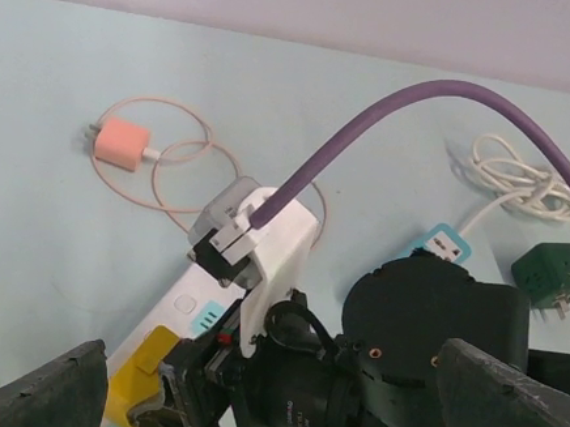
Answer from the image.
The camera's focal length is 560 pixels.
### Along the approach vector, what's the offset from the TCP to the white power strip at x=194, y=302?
Around 21.2 cm.

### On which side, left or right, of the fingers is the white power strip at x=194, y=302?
Left.

